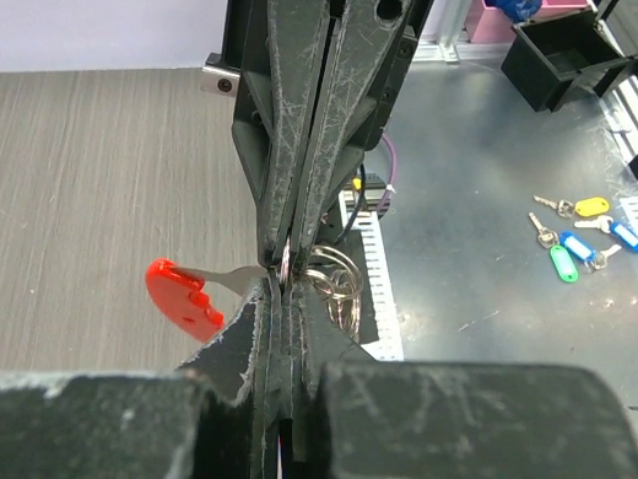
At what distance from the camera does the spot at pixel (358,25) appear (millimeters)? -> 138 mm
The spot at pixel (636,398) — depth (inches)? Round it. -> 21 in
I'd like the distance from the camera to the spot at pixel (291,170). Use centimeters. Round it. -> 14 cm
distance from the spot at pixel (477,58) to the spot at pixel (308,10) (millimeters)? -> 747 mm
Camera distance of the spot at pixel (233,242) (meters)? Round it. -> 0.60 m
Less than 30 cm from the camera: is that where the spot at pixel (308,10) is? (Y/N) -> Y
